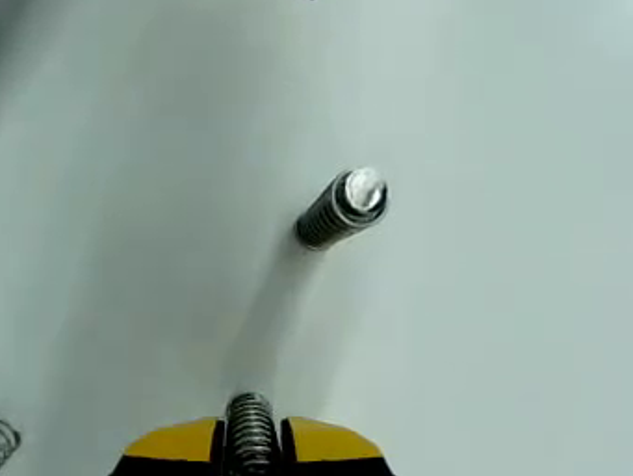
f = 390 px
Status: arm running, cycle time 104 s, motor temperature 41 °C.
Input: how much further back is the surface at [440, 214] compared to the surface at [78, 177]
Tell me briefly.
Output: Around 2.9 centimeters, I think.
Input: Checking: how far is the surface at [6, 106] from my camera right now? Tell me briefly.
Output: Its depth is about 13.1 centimeters.
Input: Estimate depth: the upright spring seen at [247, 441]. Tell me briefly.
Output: About 9.5 centimeters from the camera.
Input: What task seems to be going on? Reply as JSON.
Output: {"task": "placing a spring onto an upright metal peg"}
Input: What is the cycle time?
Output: 104 s
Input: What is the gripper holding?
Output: A small metal coil spring
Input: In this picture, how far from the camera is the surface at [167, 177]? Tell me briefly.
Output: Depth: 14.3 centimeters.
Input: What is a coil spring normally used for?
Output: It stores energy and pushes or pulls back when it is compressed or stretched.
